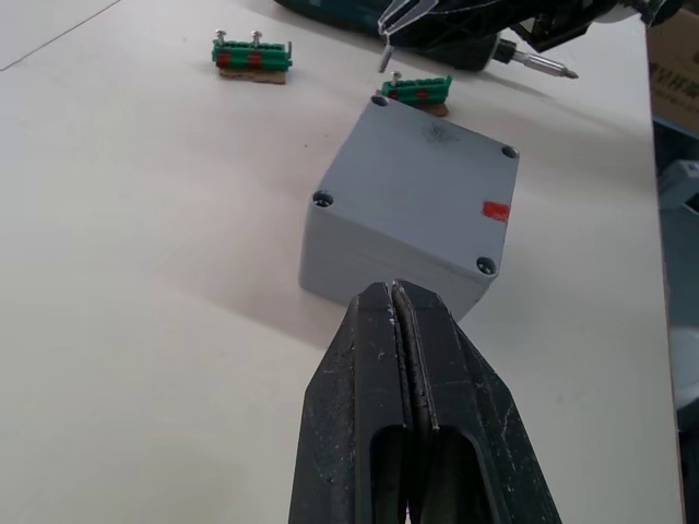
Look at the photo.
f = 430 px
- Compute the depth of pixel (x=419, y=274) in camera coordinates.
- Depth: 15.8 cm.
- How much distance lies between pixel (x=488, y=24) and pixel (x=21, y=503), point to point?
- Roughly 24.6 cm in a straight line.
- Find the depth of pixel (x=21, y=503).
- I'd estimate 13.5 cm.
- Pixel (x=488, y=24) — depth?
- Estimated at 18.1 cm.
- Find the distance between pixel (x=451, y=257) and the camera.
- 14.8 cm, roughly.
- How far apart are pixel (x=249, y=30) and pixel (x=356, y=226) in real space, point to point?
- That's roughly 22.6 cm.
